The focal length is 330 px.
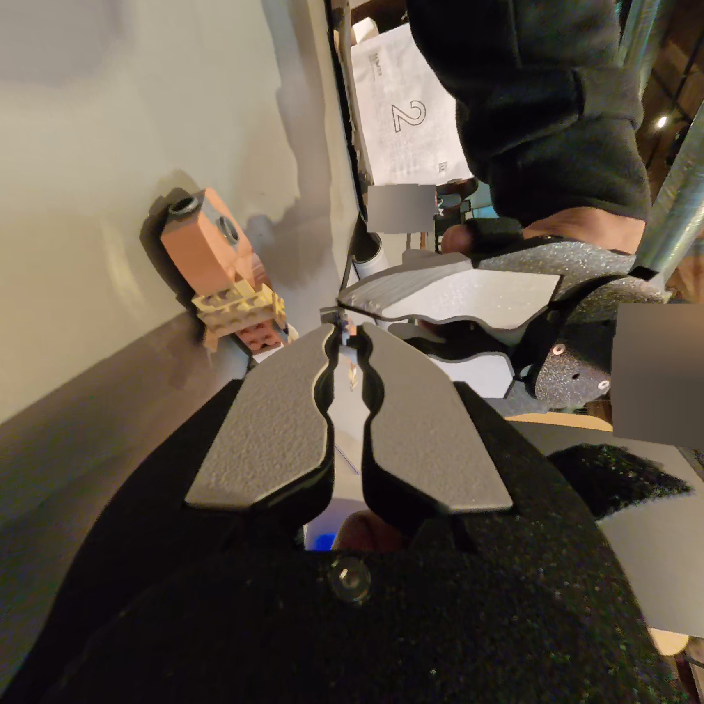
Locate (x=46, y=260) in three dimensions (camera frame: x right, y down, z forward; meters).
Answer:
(-0.089, -0.027, 0.096)

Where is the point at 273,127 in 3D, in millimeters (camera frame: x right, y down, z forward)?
(-53, -152, 224)

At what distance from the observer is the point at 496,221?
0.158 metres

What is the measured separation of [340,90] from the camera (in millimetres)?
370

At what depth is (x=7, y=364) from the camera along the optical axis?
8.7cm

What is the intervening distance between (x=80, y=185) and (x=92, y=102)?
0.032 meters

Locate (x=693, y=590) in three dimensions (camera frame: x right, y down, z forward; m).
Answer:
(0.492, 0.344, 0.479)

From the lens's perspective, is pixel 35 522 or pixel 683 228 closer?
pixel 35 522

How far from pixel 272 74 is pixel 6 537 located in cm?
28.2

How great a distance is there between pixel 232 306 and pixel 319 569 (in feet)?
0.379

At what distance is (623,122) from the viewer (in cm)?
18.4

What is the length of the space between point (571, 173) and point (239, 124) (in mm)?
192

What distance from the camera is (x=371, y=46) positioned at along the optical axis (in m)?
0.378

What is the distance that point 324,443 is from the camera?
0.076 m

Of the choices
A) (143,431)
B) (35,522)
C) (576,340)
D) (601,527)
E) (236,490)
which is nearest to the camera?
(236,490)

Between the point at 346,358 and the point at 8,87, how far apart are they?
26.2 centimetres

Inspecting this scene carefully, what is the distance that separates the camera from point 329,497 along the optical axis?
0.251 ft

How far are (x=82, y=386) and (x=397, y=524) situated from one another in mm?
103

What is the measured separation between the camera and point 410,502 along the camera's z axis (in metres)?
0.067

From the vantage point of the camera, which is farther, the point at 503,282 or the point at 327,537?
the point at 327,537

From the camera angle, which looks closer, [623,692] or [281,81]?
[623,692]

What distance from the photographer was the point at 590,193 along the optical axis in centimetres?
18.8

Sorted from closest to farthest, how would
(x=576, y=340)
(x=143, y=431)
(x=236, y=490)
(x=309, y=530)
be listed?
(x=236, y=490) < (x=143, y=431) < (x=576, y=340) < (x=309, y=530)
